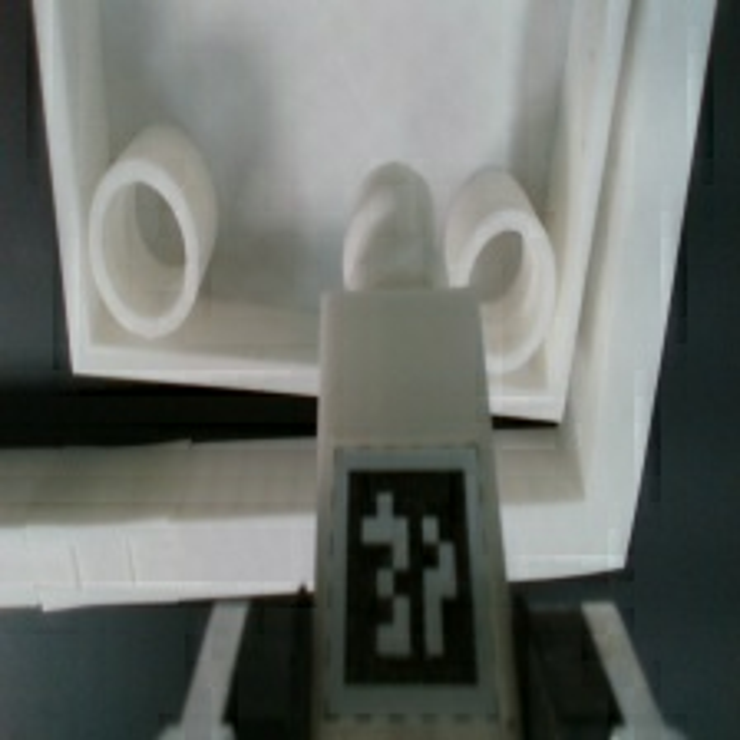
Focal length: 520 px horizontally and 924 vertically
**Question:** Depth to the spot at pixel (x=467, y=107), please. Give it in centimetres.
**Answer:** 18.0 cm

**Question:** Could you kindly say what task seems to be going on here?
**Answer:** The robot seems to be assembling white parts, perhaps fitting a leg to a base.

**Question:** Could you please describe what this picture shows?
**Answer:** A gripper holds a white piece with a black-and-white marker on it, above a shallow white tray-like part that has hollow tubes near its corners.

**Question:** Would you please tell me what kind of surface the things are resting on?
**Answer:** A dark, plain surface.

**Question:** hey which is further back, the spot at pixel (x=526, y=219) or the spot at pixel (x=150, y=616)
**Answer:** the spot at pixel (x=150, y=616)

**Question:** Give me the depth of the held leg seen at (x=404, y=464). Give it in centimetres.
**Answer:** 8.9 cm

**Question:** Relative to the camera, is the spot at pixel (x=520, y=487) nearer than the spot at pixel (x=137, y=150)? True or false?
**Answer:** false

